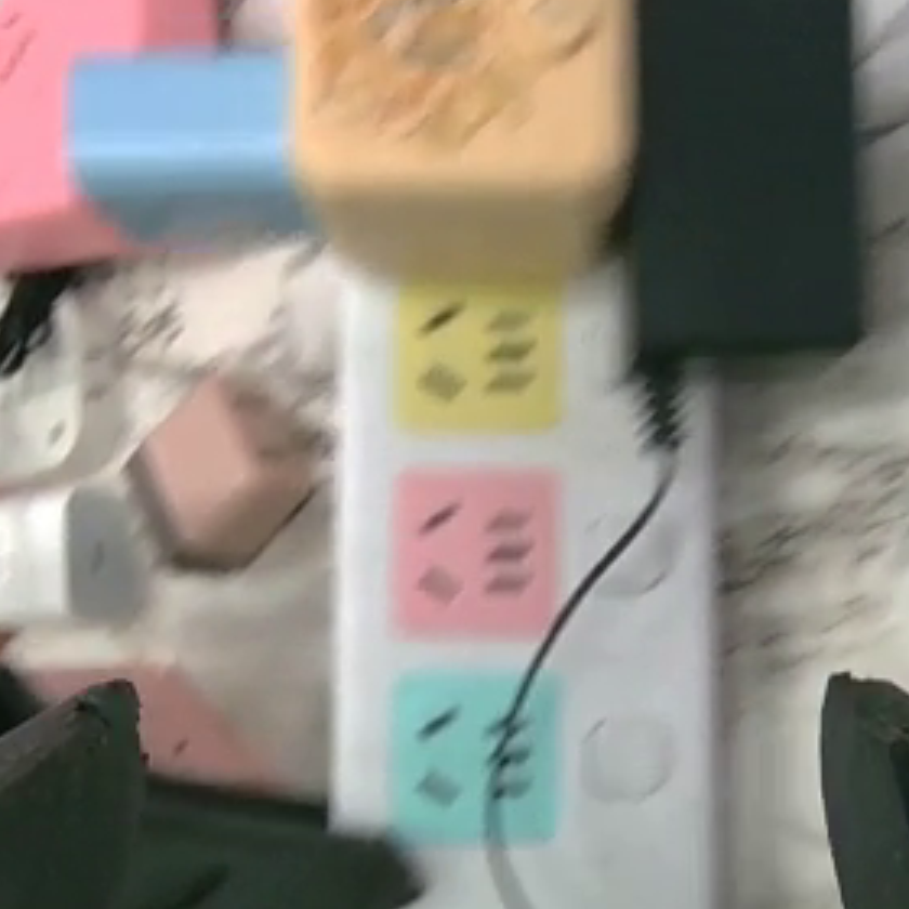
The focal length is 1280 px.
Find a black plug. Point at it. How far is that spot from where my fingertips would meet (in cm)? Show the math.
Where the fingertips would meet: pixel (489, 715), depth ≈ 14.9 cm
Black plug: pixel (741, 163), depth ≈ 22.2 cm
Ahead = object depth - fingertip depth = 22.2 - 14.9 = 7.3 cm
Right of the fingertips ≈ 4.1 cm
Down from the fingertips ≈ -8.7 cm
Straight-line distance = √(ahead² + right² + down²) = √(7.3² + 4.1² + (-8.7)²) = 12.1 cm
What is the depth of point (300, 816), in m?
0.270
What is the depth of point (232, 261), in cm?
38.8
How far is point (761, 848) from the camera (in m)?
0.279
